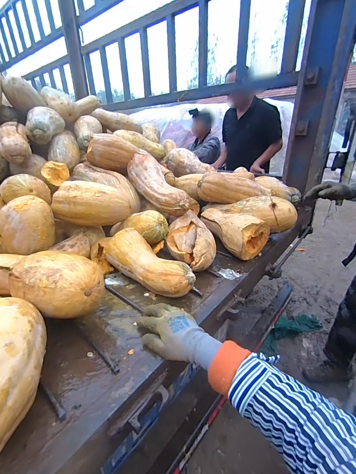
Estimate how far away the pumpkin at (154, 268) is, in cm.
57.4
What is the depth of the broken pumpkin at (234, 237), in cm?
75.0
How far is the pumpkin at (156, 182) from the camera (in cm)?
78.5
